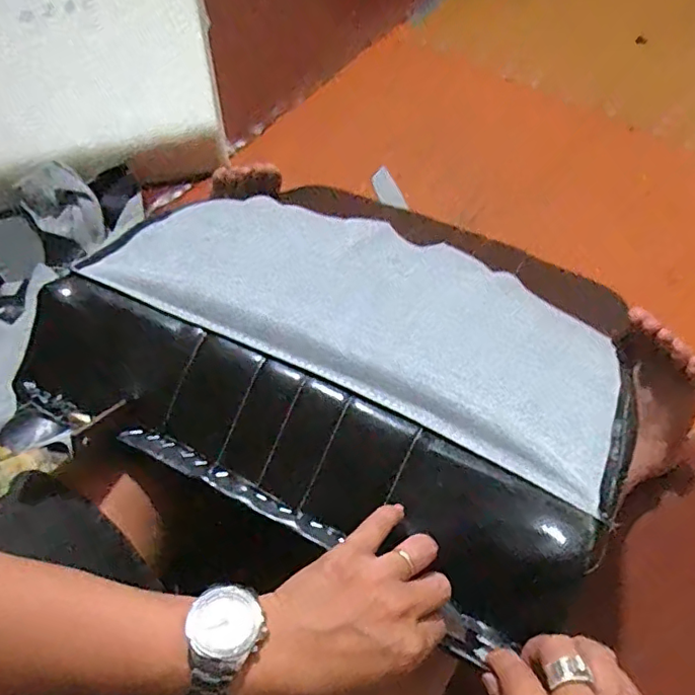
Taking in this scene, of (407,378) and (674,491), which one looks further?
(674,491)

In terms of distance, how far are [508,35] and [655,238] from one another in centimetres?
47.2

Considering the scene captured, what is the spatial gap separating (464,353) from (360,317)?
0.095 metres

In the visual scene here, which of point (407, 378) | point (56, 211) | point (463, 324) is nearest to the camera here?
point (407, 378)

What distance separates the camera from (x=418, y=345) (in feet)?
1.577

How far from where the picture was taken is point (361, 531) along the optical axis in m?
0.365

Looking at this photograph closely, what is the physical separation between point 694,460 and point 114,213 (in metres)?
0.911

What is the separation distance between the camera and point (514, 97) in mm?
1008

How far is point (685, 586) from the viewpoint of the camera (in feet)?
2.096

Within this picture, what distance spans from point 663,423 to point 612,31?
0.807 m

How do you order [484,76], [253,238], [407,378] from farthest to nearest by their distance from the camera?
[484,76] → [253,238] → [407,378]

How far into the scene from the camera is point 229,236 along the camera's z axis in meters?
0.594

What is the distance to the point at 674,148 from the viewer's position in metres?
0.974

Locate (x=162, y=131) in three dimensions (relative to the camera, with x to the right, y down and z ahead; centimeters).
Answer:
(-32.7, -37.9, 105.4)

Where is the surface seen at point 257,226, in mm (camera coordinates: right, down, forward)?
(-95, -127, 623)

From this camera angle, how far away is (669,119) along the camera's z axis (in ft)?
3.253

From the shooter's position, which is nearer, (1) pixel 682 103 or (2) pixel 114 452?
(2) pixel 114 452

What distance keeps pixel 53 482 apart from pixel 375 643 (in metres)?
0.317

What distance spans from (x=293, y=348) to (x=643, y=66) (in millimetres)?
943

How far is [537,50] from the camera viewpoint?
1.060 m

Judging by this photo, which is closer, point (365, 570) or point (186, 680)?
point (186, 680)

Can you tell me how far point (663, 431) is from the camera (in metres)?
0.650

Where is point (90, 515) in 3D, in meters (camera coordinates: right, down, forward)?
(-0.217, 0.143, 0.478)
